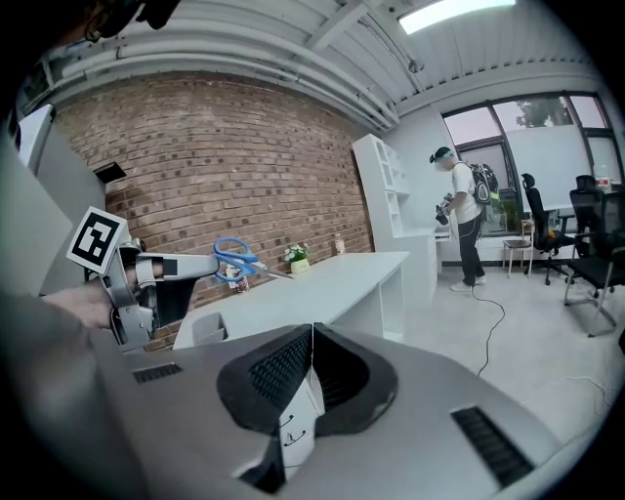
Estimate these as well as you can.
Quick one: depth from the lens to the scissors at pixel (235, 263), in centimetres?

20.8 cm

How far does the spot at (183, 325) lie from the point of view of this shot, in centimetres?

45.6 cm

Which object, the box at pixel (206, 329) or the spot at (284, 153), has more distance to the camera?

The spot at (284, 153)

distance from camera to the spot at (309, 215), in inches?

44.3 in

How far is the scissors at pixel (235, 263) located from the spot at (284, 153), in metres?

1.106 m

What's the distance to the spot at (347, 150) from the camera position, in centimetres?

146.9 cm

